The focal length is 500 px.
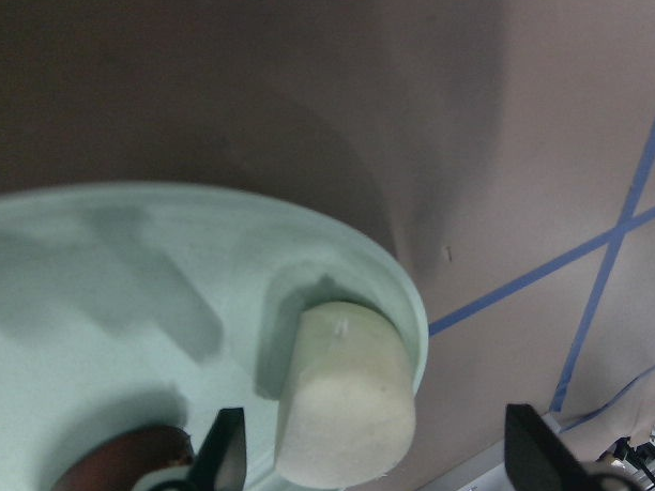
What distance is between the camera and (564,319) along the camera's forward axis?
10.82 inches

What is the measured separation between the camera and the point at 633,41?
0.520 ft

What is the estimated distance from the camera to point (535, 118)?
16.1 cm

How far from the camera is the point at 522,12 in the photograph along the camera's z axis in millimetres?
132

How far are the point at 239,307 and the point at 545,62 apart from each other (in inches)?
4.63

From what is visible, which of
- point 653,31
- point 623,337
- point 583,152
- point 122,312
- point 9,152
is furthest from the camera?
point 623,337

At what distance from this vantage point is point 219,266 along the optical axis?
0.442 feet

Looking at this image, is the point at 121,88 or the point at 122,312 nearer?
the point at 121,88

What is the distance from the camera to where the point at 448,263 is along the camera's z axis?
0.19 metres

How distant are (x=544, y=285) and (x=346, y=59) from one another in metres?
0.17

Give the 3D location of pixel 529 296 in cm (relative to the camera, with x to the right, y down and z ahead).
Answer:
(9.8, 2.5, 23.9)

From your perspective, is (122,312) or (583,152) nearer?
(122,312)

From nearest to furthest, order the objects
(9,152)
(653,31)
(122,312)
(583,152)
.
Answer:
1. (9,152)
2. (122,312)
3. (653,31)
4. (583,152)

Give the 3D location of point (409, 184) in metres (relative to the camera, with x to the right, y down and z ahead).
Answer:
(0.026, -0.019, 0.154)

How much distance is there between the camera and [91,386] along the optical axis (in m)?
0.14

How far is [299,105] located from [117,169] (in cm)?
4.4

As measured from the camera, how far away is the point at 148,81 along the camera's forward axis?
102 millimetres

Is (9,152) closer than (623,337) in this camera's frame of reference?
Yes

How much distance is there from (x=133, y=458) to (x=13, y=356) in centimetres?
4.8

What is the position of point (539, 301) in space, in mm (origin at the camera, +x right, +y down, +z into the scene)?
(106, 28, 246)

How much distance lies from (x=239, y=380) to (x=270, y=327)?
24 millimetres

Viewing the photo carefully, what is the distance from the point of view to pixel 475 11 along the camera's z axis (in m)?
0.13
